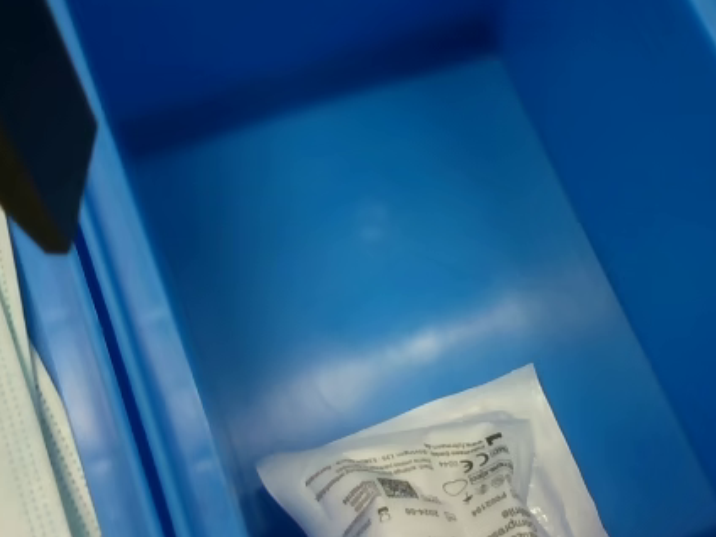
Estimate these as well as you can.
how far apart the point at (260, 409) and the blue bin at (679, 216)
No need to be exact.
133 millimeters
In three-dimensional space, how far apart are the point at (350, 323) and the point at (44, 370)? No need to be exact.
90 millimeters
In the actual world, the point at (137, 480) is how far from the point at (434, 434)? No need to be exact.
119 millimeters
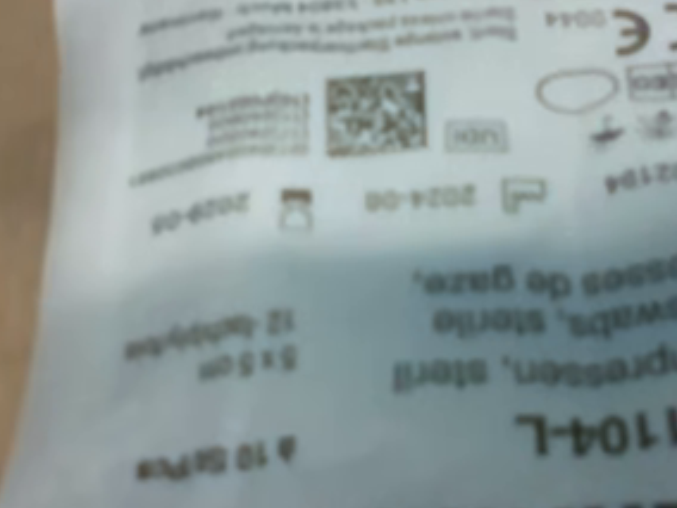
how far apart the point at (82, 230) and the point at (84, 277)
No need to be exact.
4 millimeters
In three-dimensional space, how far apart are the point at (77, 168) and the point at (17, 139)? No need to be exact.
36 millimeters
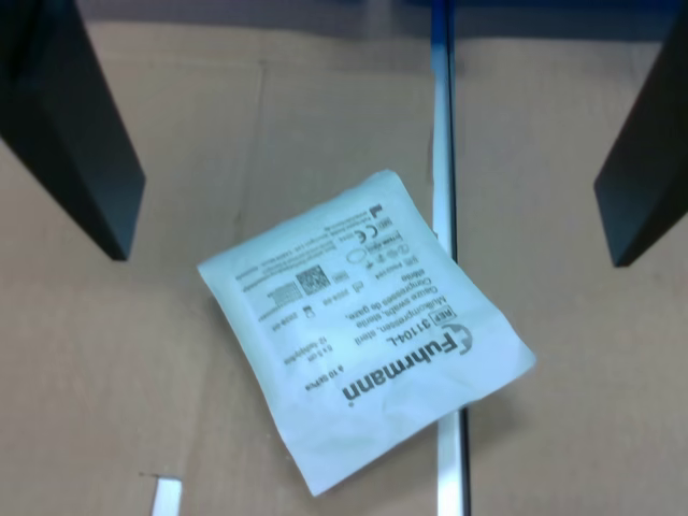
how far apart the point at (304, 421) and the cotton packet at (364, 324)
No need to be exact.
33 millimeters
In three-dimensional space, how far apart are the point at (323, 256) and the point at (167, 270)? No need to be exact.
62 millimeters
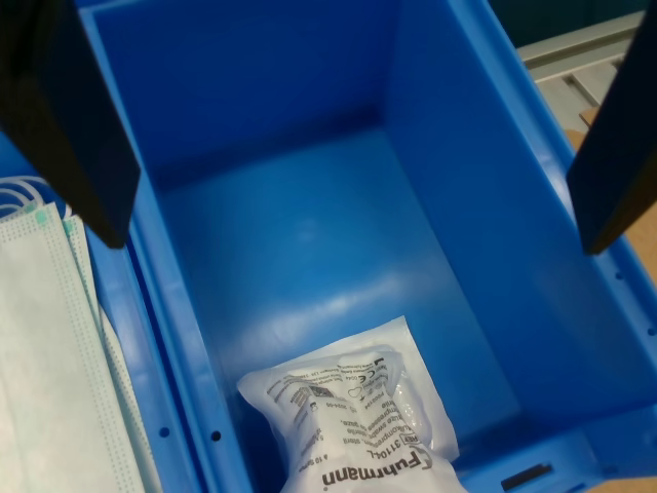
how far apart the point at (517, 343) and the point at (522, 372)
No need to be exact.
15 millimeters
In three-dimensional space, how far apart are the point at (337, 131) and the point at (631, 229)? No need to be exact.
174 millimeters
